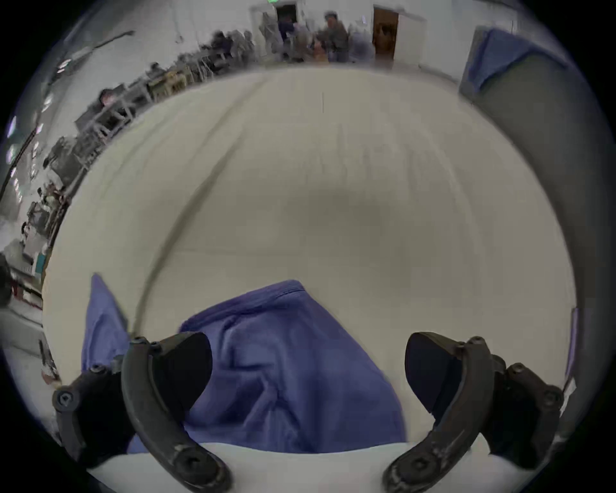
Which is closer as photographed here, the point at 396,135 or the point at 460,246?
the point at 460,246

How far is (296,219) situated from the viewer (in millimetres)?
218

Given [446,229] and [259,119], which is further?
[259,119]

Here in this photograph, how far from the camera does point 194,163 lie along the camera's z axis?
0.253 m

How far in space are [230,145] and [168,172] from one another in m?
0.131

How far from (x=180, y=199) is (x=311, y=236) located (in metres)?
0.211

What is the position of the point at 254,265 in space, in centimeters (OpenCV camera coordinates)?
(-6.0, 2.1, 19.7)

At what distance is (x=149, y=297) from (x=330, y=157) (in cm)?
32.7

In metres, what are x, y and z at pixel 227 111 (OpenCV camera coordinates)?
(-0.196, -0.330, 0.338)

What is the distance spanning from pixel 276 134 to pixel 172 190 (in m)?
0.198

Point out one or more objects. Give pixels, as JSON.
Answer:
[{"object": "shirt", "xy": [293, 366]}]

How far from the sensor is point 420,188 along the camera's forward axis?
0.731 ft

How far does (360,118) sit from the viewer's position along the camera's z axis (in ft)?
0.936

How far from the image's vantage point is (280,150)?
0.251 m

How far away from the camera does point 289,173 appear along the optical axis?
0.784 ft

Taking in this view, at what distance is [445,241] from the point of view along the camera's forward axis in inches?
7.68

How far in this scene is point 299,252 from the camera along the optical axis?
0.202m
